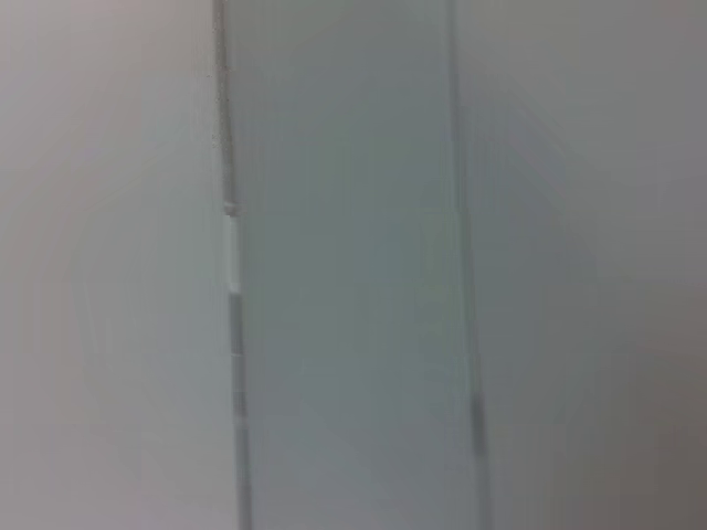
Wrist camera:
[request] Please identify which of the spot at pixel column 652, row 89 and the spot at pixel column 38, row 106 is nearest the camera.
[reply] The spot at pixel column 652, row 89.
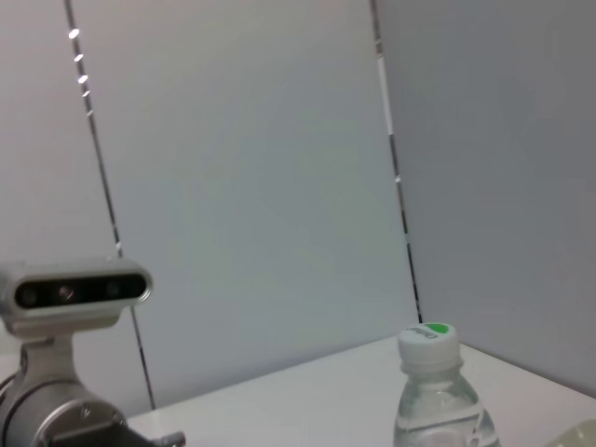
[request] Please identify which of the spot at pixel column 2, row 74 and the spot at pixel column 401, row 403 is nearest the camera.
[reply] The spot at pixel column 401, row 403.
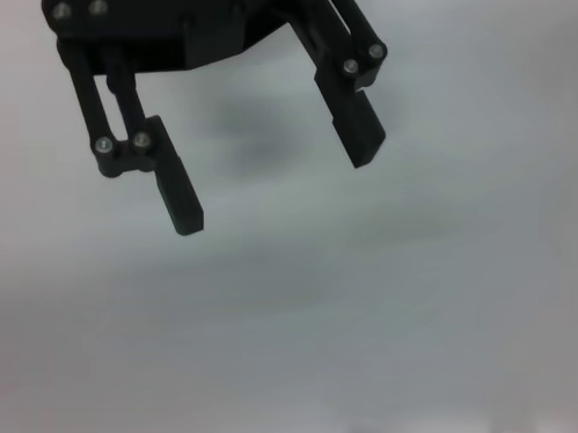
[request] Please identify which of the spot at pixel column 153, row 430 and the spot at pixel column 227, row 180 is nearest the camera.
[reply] The spot at pixel column 153, row 430.
